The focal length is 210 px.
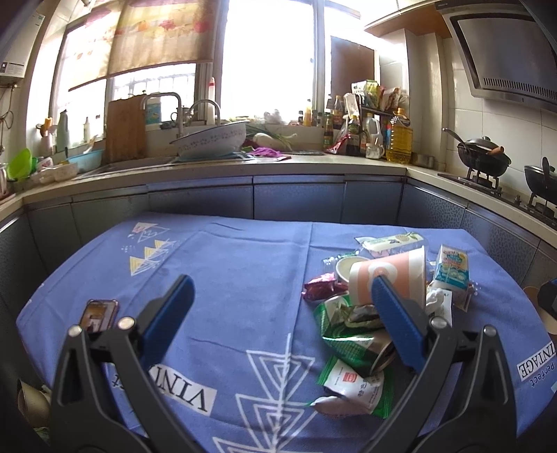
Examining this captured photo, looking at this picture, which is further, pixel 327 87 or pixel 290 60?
pixel 327 87

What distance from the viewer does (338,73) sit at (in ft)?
4.084

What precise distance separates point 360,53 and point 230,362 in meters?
1.915

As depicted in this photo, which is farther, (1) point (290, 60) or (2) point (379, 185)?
(1) point (290, 60)

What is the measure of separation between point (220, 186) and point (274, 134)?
23.58 inches

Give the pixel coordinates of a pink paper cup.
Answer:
(393, 275)

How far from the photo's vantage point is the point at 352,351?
7.01 inches

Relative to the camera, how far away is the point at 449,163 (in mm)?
1081

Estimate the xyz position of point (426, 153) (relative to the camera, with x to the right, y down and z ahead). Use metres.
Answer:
(0.985, -0.455, 1.163)

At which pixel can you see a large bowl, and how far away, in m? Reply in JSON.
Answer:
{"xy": [209, 139], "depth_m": 0.707}

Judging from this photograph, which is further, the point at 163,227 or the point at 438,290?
the point at 163,227

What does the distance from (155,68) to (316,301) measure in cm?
155.1

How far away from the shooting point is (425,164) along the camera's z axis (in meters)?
1.096

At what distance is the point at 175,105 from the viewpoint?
100.1cm

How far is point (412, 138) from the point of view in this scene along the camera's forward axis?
1.065 m

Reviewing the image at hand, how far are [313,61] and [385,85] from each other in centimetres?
56.0

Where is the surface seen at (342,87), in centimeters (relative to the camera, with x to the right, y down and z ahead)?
(43.3, -95.5, 128.9)

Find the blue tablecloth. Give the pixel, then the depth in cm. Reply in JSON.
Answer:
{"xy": [244, 265], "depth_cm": 38.2}

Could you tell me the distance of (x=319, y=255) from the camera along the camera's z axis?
1.367 feet

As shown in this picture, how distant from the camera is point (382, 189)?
93.4 cm
